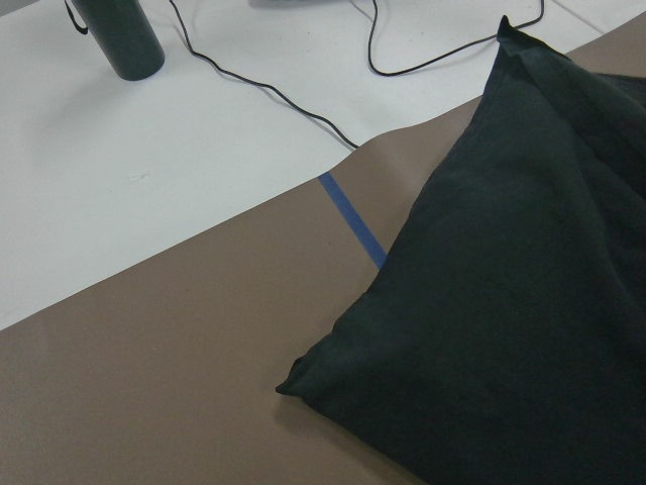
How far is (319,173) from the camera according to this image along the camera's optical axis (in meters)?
0.505

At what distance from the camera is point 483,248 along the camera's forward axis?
11.92 inches

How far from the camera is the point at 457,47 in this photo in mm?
581

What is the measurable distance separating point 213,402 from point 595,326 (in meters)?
0.229

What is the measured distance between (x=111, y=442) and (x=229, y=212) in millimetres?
260

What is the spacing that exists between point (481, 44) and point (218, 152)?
1.141 feet

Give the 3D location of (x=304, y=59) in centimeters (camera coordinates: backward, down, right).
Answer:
(-60.9, -24.1, -2.5)

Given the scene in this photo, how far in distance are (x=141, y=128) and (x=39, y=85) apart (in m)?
0.208

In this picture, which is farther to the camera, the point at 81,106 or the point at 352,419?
the point at 81,106

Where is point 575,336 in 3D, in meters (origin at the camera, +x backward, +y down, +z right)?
(-0.268, 0.052, 0.144)

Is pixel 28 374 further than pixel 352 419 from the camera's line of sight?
Yes

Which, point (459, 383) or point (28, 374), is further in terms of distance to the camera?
point (28, 374)

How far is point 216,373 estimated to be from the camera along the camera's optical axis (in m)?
0.298

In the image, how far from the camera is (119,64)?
0.616 metres

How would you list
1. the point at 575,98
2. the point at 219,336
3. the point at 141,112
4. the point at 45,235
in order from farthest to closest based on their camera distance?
the point at 141,112, the point at 45,235, the point at 575,98, the point at 219,336

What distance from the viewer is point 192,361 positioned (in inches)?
11.98

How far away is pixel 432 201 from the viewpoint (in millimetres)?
322

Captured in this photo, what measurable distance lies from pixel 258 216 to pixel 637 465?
27.4 cm

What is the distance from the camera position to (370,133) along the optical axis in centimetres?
52.6

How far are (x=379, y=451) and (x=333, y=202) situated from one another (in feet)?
0.575

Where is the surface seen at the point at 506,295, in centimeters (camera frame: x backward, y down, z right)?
(-28.7, 3.1, 11.2)

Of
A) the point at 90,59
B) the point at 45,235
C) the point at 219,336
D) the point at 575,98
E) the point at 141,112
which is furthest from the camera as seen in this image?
the point at 90,59

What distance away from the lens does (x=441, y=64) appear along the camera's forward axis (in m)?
0.570
